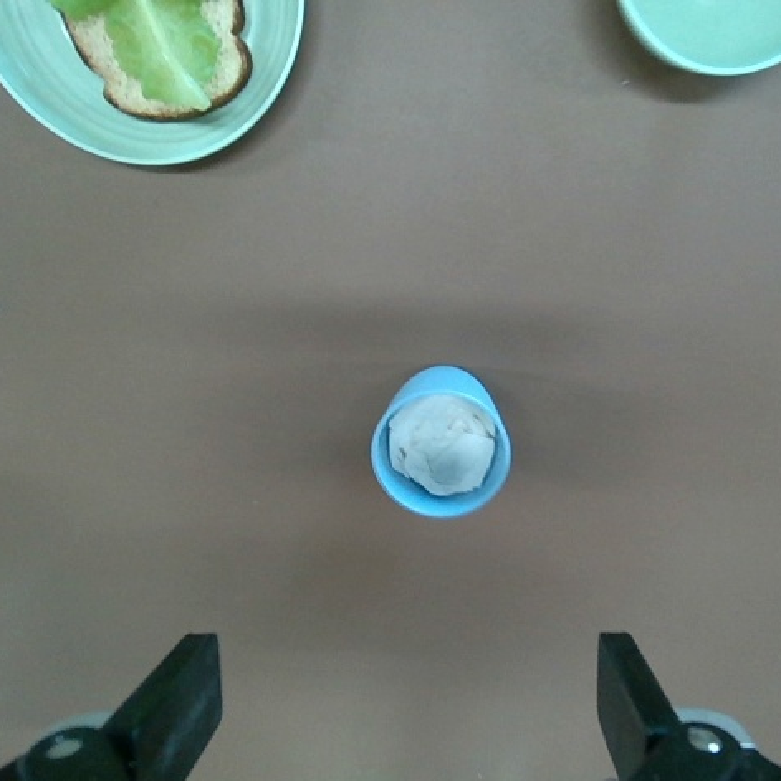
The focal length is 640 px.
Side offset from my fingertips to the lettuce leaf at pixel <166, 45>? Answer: Left: 0.154 m.
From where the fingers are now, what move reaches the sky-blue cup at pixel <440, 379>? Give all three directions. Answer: Right: 0.003 m, up: 0.057 m and forward: 0.242 m.
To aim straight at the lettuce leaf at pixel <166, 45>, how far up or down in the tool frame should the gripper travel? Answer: Up: 0.250 m.
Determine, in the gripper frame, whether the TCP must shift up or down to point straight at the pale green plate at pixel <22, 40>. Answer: Up.
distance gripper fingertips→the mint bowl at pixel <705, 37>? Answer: Roughly 0.384 m.
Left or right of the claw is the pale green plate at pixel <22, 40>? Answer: Left.
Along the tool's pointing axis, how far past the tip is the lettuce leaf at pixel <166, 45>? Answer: Roughly 0.223 m.
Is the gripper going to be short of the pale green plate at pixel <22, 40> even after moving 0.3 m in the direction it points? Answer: Nope.
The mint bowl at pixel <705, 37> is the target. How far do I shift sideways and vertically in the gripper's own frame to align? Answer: Right: 0.160 m and up: 0.259 m.
